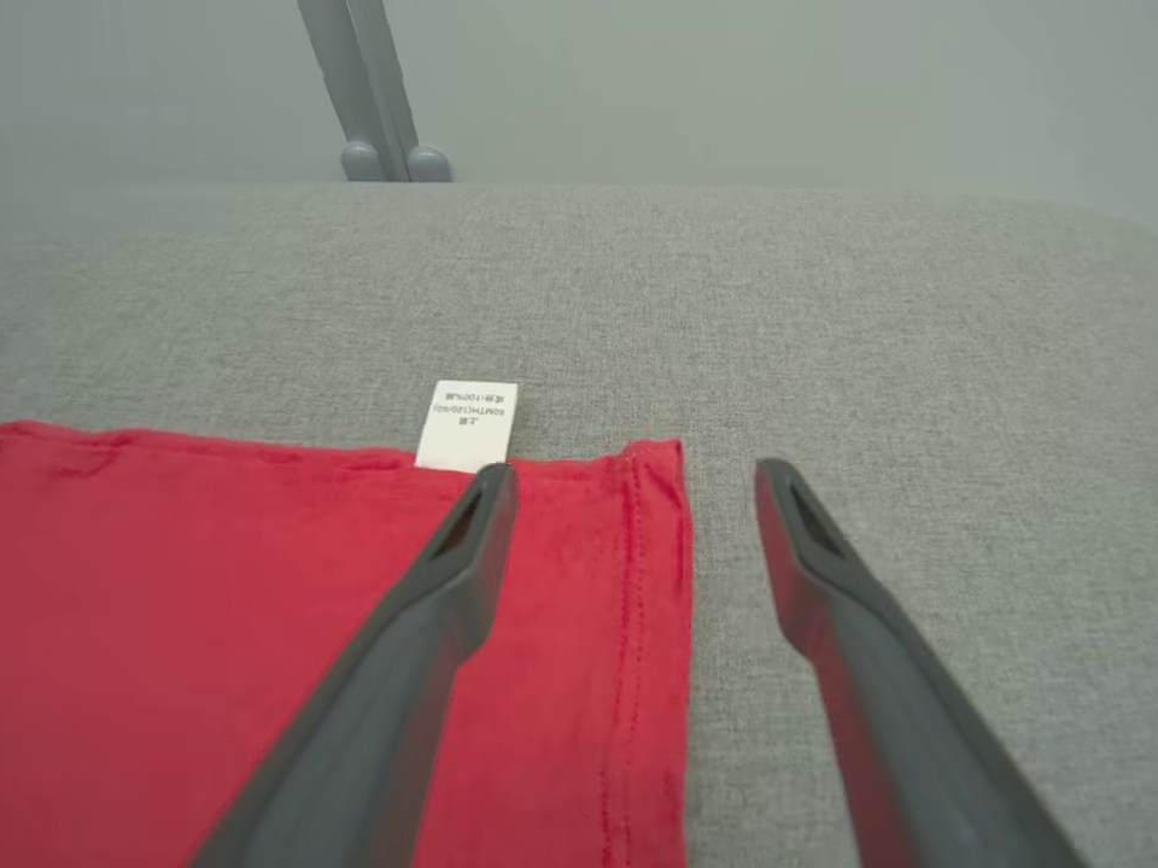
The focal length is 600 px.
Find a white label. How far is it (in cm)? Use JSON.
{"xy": [468, 423], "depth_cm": 18.6}
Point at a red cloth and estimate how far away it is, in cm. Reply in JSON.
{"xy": [142, 628], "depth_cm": 15.3}
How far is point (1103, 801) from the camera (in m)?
0.139
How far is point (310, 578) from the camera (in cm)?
16.2
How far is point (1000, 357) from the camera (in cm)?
23.1
